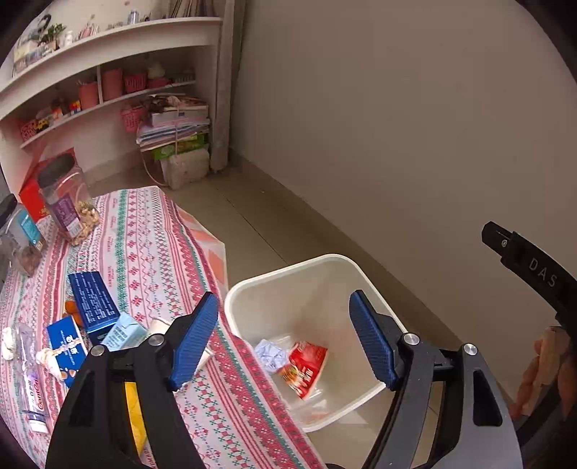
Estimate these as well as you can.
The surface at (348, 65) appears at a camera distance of 0.428 m.
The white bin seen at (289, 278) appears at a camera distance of 0.346 m.
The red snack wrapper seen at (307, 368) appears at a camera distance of 0.410 m.
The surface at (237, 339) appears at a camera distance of 0.236 m.
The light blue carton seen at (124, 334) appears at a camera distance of 0.179 m.
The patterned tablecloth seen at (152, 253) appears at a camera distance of 0.323 m.
